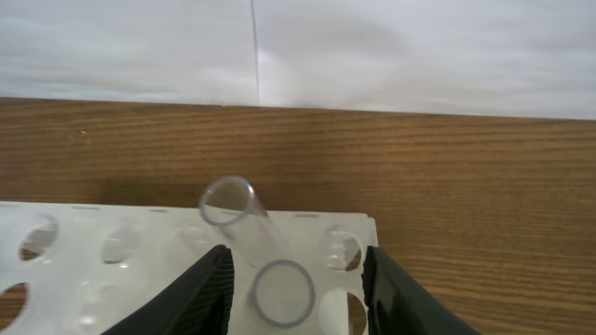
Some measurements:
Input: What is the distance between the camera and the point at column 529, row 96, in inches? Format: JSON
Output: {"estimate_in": 10.9}
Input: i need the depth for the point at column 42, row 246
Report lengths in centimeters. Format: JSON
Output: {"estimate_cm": 12.1}
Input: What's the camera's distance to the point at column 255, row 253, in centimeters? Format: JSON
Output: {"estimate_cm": 12.1}
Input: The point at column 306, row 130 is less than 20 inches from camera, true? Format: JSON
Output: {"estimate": true}
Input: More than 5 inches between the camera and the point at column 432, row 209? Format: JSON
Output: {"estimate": true}
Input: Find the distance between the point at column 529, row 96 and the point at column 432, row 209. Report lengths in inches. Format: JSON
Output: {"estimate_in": 5.8}
